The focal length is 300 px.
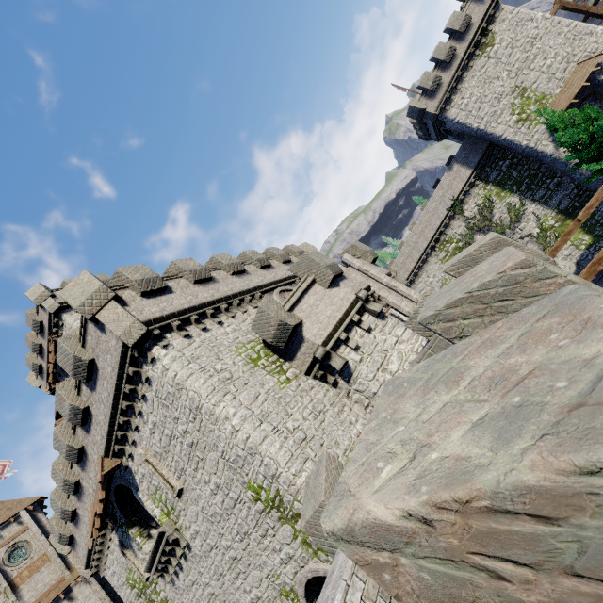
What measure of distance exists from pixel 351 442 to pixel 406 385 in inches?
420

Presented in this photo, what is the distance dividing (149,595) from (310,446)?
52.4 feet

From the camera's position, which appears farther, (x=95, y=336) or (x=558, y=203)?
(x=558, y=203)

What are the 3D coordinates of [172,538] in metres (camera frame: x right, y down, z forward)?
(-5.74, 10.58, 13.46)

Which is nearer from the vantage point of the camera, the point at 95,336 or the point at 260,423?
the point at 260,423

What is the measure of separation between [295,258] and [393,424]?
81.4 ft

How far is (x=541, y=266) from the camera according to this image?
3086mm

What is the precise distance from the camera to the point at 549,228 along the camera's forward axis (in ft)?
107

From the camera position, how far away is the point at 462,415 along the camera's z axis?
4.08ft

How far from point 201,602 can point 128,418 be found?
31.6 ft

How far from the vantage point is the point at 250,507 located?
36.1 ft

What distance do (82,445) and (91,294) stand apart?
8.95m

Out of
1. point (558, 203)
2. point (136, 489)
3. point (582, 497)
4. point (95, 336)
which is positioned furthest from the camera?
point (558, 203)

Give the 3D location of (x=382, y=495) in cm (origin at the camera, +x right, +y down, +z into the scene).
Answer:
(30, 72, 112)

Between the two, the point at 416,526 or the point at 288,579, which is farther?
the point at 288,579

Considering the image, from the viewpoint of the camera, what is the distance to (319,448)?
10602 mm

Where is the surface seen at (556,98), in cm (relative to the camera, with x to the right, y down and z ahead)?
(2354, -1875, 2784)

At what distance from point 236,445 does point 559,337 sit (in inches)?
433

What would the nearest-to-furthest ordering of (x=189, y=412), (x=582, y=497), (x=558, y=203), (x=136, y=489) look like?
(x=582, y=497) < (x=189, y=412) < (x=136, y=489) < (x=558, y=203)

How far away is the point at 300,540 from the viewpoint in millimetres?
10156

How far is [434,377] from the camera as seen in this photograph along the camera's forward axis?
70.3 inches

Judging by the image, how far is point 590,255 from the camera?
31531mm

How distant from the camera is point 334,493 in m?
1.35
